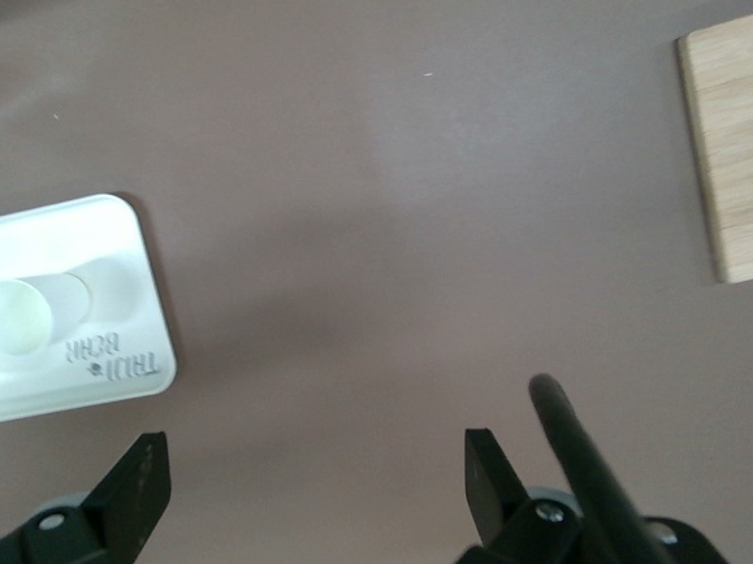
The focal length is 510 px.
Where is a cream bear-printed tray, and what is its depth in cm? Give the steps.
Location: (116, 356)
Opposite edges: (21, 214), (56, 411)
Size in pixels = √((56 - 21)² + (411 - 214)²) = 200 px
True size ≈ 22.2 cm
Depth = focal length · true size / size in pixels = 510 · 22.2 / 200 = 56.6 cm
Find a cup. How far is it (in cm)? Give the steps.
Location: (24, 313)
Opposite edges: (28, 277), (38, 351)
Size in pixels = √((38 - 28)² + (351 - 277)²) = 75 px
True size ≈ 7.2 cm
Depth = focal length · true size / size in pixels = 510 · 7.2 / 75 = 49.0 cm
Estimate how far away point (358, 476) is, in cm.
55.3
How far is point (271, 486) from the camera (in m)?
0.56
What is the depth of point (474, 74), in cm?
48.1
